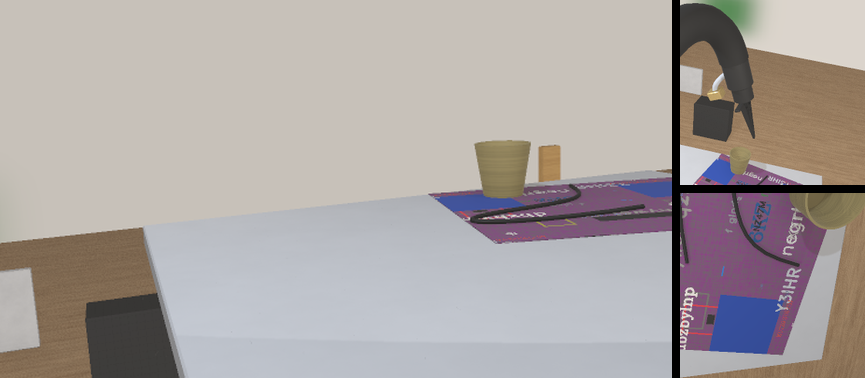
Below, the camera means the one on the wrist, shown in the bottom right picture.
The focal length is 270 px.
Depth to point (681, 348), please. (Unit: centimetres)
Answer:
Roughly 47.3 centimetres
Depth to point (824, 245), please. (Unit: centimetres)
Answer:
Roughly 48.8 centimetres
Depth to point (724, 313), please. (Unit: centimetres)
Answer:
Roughly 47.3 centimetres
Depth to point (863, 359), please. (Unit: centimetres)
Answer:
Roughly 197.9 centimetres
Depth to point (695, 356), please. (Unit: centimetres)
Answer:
Roughly 49.2 centimetres
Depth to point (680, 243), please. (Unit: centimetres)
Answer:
Roughly 39.6 centimetres
